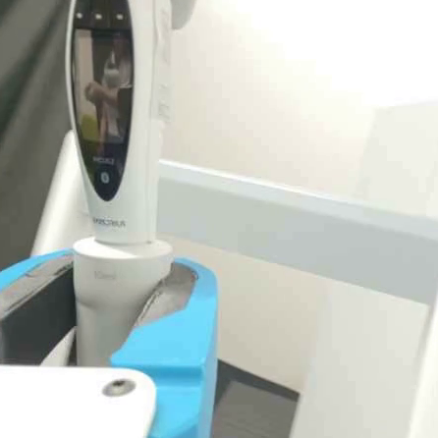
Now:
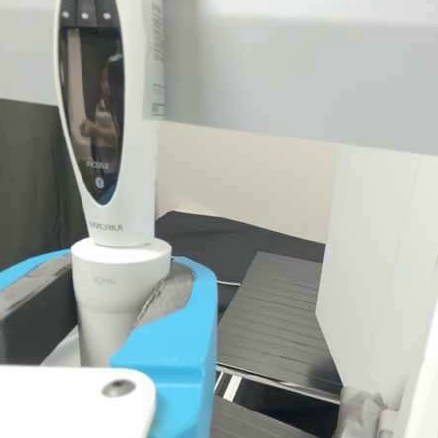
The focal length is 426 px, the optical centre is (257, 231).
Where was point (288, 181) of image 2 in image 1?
[256, 319]
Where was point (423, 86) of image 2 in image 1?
[410, 259]
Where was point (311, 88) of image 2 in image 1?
[348, 250]
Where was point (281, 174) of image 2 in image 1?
[251, 311]
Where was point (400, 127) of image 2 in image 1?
[397, 278]
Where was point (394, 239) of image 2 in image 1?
[371, 365]
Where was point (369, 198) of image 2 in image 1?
[350, 333]
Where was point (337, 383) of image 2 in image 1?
out of view
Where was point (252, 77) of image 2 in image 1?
[314, 239]
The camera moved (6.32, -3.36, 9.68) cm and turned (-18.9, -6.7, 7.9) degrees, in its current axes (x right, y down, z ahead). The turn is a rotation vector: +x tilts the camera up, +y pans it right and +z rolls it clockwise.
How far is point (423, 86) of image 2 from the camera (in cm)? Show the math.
Same point in image 1: (410, 259)
Lens distortion: small
Without the rotation = (410, 259) rotated by (18.9, 6.7, -7.9) degrees = (470, 86)
Shift in x = 470 - 423 = 47 px
Pixels from centre = 470 - 257 = 213 px
Depth = (focal length × move right - pixels from centre × move ahead) / shift = (426 × 6.32 - 213 × 9.68) / 47 = (2692.32 - 2061.84) / 47 = 630.48 / 47 = 13.4 cm
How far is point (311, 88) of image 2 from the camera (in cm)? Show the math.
Same point in image 1: (348, 250)
Lens distortion: small
Without the rotation = (348, 250) rotated by (18.9, 6.7, -7.9) degrees = (399, 87)
Shift in x = 399 - 311 = 88 px
Pixels from centre = 399 - 257 = 142 px
Depth = (focal length × move right - pixels from centre × move ahead) / shift = (426 × 6.32 - 142 × 9.68) / 88 = (2692.32 - 1374.56) / 88 = 1317.76 / 88 = 15.0 cm
